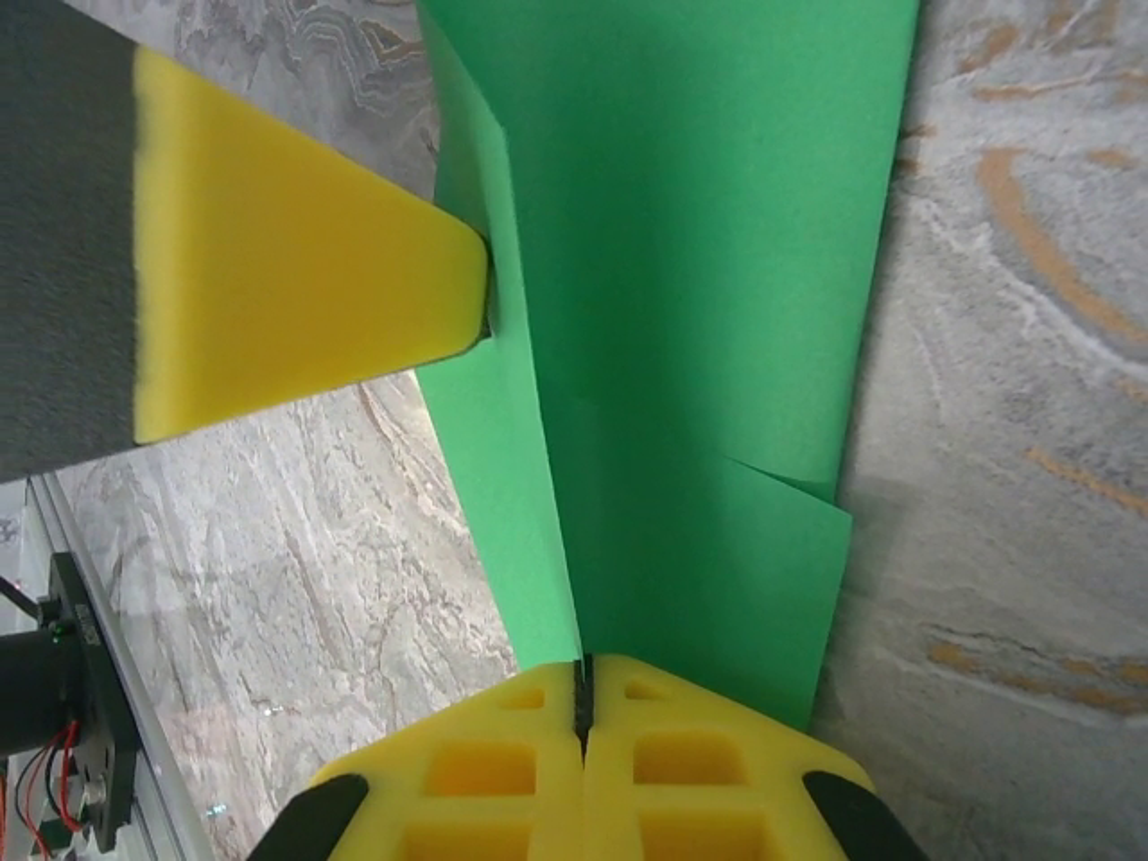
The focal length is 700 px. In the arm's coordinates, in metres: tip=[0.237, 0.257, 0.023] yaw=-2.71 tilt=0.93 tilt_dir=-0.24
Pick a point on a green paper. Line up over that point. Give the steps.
Green paper: pixel (684, 160)
Spot straight below the gripper: (642, 679)
Error right in the picture ~ 0.016 m
Error up in the picture ~ 0.071 m
Picture right, in the arm's axes = (cos(yaw), sin(yaw)) = (cos(-2.71), sin(-2.71)) = (-0.908, -0.418)
Picture up, in the arm's axes = (-sin(yaw), cos(yaw)) = (0.418, -0.908)
Move = error right * picture right + error up * picture up = 0.016 * (-0.908, -0.418) + 0.071 * (0.418, -0.908) = (0.015, -0.071) m
New position = tip + move = (0.237, 0.257) + (0.015, -0.071) = (0.252, 0.186) m
Length of the move = sqrt(0.015**2 + (-0.071)**2) = 0.073 m
Lined up to begin with (within 0.02 m)? 0.073 >= 0.02, so no
